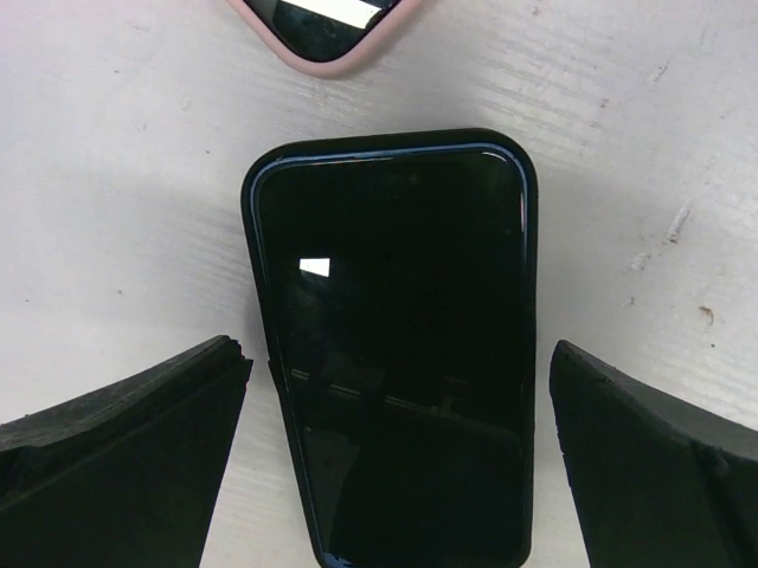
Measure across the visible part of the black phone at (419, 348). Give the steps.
Actual span ≈ 7.7 cm
Endpoints: (268, 348), (535, 348)
Span in the image = 535 − 268 = 267 px
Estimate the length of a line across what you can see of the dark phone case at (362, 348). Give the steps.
Actual span ≈ 7.7 cm
Endpoints: (268, 348), (535, 348)
Span in the image = 535 − 268 = 267 px
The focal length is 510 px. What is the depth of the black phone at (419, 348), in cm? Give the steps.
Distance from the camera = focal length × actual span / span in the image = 510 × 7.7 / 267 = 14.7 cm
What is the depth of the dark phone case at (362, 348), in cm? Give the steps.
Distance from the camera = focal length × actual span / span in the image = 510 × 7.7 / 267 = 14.7 cm
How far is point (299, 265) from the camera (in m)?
0.138
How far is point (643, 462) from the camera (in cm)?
8.7
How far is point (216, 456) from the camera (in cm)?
12.9
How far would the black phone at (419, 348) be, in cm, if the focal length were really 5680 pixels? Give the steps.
Distance from the camera = focal length × actual span / span in the image = 5680 × 7.7 / 267 = 163.8 cm
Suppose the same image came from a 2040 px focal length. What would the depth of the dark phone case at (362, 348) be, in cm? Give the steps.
Distance from the camera = focal length × actual span / span in the image = 2040 × 7.7 / 267 = 58.8 cm
